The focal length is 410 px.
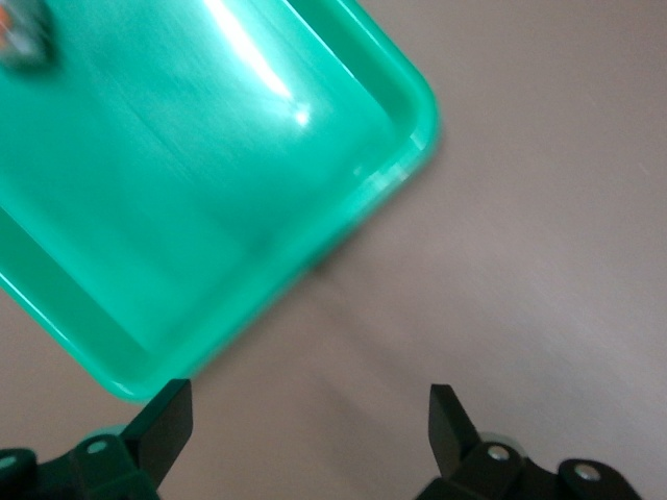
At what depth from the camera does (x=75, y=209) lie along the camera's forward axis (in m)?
0.247

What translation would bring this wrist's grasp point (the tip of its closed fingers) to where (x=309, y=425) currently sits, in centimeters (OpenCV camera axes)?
(-0.8, 4.9, 9.7)

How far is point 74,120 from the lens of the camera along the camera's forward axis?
23.7 centimetres

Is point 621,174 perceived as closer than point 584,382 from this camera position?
Yes

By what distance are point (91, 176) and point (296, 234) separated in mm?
131

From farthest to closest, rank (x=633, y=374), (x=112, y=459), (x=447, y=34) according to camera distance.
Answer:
(x=633, y=374) → (x=447, y=34) → (x=112, y=459)

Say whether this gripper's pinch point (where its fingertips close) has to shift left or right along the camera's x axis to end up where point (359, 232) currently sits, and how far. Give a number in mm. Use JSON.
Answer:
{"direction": "right", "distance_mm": 23}

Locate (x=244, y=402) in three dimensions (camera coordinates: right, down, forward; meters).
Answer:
(-0.060, 0.096, 0.262)

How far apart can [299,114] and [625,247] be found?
0.199m

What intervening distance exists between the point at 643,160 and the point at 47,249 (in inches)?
13.96

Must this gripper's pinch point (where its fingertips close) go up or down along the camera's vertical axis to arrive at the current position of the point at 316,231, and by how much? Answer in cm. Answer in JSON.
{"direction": "up", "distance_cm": 7.4}

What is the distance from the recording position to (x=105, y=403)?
27.0 cm

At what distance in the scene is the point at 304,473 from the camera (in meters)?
0.268

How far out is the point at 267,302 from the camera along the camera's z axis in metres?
0.222

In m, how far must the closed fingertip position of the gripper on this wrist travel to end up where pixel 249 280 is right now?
0.091

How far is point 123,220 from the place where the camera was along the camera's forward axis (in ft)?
0.805

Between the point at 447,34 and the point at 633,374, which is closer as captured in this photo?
the point at 447,34

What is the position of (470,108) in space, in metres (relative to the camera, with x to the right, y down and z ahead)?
(0.073, -0.080, 0.220)

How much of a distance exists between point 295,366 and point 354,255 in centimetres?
8.0

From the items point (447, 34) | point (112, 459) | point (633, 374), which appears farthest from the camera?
point (633, 374)

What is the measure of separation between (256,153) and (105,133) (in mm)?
92

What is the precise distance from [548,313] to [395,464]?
0.448ft

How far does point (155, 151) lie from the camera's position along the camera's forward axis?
0.236m

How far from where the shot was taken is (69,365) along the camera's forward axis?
0.267 meters

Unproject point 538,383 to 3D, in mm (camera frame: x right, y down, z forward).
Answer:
(123, 79, 245)

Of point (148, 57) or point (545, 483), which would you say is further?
point (148, 57)

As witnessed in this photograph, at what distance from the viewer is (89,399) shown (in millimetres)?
270
